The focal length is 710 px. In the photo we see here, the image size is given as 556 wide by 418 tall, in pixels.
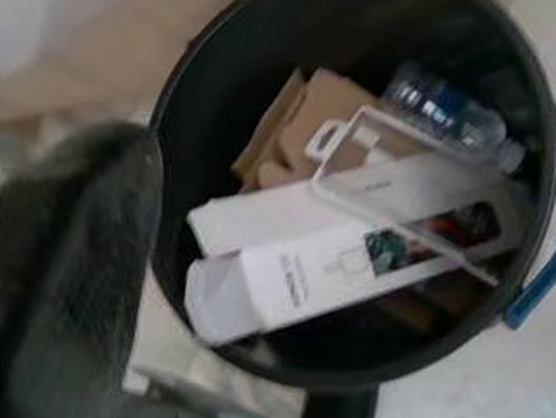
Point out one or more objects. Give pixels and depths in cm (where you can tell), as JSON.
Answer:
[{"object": "small bottle", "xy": [441, 100], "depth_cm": 57.0}, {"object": "white box", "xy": [287, 285], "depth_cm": 53.5}, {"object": "clear blister pack", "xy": [382, 202]}]

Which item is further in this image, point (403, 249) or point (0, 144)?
point (0, 144)

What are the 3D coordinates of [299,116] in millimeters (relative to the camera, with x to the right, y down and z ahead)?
(19, -78, 584)

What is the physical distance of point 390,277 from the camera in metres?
0.54

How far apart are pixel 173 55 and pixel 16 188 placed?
607 millimetres

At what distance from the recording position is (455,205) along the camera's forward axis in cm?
56.4

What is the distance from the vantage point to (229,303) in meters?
0.51

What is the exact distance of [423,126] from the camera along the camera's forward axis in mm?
590

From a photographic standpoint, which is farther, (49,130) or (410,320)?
(49,130)

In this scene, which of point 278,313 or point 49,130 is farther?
point 49,130

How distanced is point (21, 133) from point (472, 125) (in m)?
0.61

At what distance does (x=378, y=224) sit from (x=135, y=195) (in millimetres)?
481

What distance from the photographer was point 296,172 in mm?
595

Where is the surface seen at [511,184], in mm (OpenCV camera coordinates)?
(188, -20, 555)

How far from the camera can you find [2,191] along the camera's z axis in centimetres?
7.8

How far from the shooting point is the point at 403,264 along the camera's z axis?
54.6 centimetres

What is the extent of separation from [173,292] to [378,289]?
15.1 cm

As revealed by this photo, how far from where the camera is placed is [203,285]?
1.676 ft
